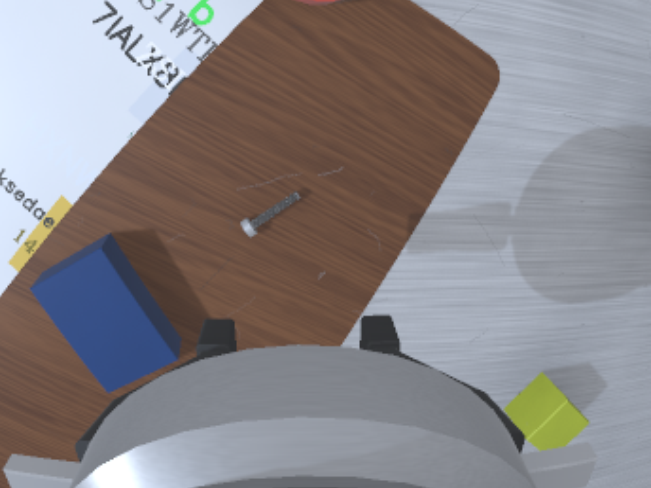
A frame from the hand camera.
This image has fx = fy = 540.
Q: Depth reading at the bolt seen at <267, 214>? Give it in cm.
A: 21.6 centimeters.
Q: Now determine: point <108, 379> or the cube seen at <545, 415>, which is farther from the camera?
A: The cube seen at <545, 415>.
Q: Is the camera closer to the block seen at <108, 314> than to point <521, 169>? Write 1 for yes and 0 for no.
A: 1
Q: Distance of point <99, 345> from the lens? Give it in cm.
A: 20.7 centimeters.
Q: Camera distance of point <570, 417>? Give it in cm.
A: 25.6 centimeters.
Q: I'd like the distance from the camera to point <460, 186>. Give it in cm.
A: 23.3 centimeters.
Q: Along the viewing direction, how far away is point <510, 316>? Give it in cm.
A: 26.2 centimeters.
